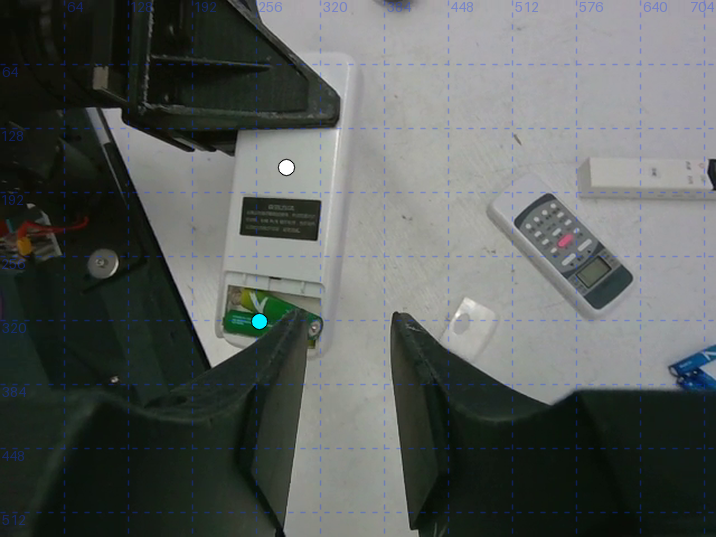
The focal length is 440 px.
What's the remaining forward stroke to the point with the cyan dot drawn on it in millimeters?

about 23 millimetres

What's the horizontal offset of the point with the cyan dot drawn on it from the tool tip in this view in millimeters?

39 millimetres left

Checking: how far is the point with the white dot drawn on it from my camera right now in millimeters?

about 190 millimetres

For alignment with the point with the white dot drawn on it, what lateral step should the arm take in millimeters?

27 millimetres left

